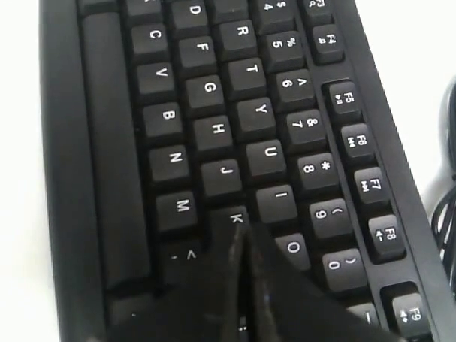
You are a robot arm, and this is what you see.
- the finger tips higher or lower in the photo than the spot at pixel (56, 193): lower
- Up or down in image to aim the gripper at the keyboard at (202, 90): up
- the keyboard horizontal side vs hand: left
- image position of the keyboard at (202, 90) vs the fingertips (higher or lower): higher
